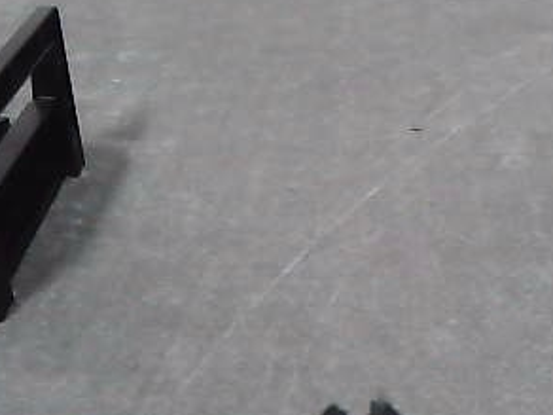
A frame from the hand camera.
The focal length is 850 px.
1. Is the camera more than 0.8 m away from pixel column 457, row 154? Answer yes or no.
No
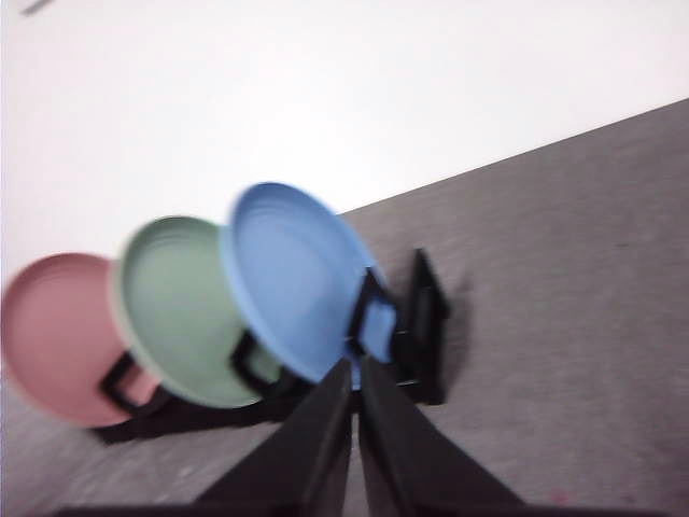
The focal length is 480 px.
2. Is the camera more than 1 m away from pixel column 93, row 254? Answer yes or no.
No
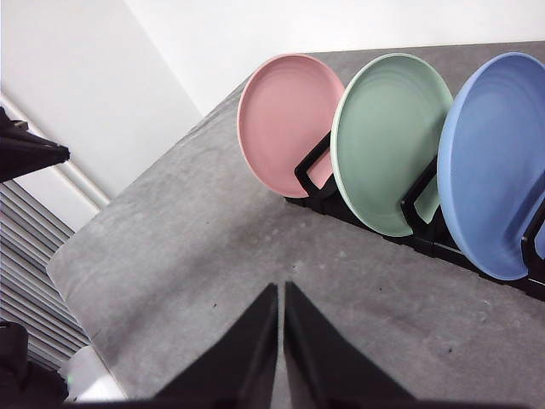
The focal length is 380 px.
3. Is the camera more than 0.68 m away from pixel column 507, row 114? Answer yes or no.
No
